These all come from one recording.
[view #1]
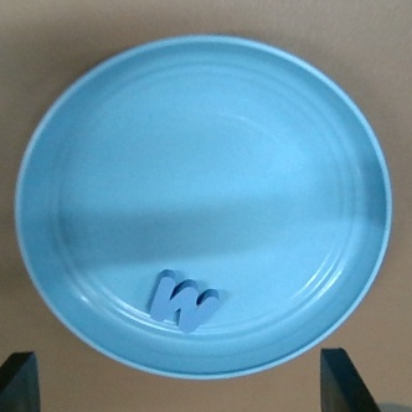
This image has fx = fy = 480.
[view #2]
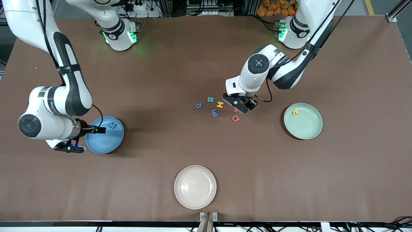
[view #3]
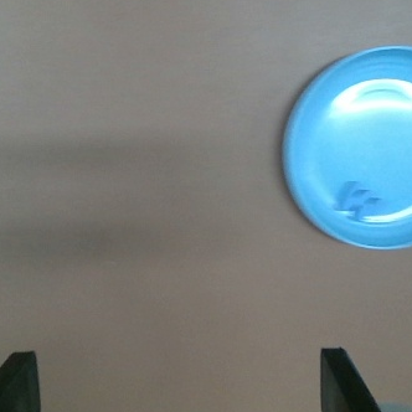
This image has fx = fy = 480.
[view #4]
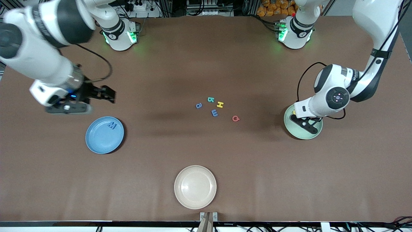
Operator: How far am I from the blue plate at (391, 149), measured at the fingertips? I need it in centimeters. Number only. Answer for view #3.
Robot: 38.3
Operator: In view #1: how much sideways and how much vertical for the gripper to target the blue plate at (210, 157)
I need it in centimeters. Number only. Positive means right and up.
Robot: [1.1, 6.2]
